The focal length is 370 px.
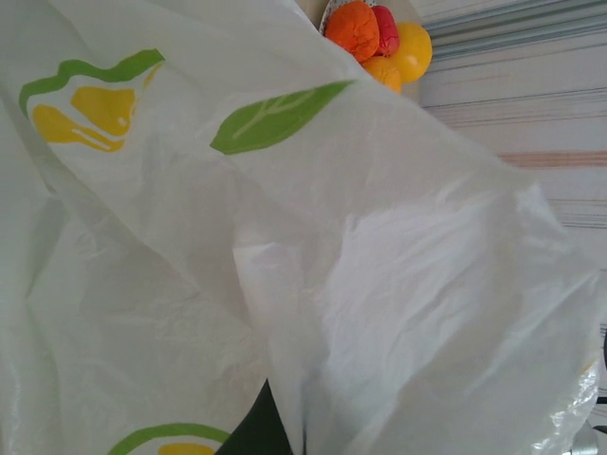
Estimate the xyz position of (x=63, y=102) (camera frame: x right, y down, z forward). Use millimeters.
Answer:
(-126, -65, 195)

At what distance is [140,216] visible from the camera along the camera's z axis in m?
0.203

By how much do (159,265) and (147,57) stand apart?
12.1cm

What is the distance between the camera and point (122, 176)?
204 mm

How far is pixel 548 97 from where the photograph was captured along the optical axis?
663mm

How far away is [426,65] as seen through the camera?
0.514m

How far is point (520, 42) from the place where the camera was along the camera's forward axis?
26.78 inches

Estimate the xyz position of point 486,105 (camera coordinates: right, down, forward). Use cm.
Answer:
(36.7, -23.5, 72.1)

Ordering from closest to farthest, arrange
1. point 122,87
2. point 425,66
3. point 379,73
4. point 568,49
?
point 122,87
point 379,73
point 425,66
point 568,49

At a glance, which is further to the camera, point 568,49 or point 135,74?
point 568,49

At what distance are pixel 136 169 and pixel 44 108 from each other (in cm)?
5.3

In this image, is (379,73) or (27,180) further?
(379,73)

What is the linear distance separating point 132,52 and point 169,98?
3.5 cm

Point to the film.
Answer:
(379, 284)

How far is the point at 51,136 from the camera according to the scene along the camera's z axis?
0.190 meters

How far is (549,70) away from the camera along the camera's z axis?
65.8cm

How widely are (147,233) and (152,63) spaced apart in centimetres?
10.0

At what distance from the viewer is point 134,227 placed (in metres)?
0.203
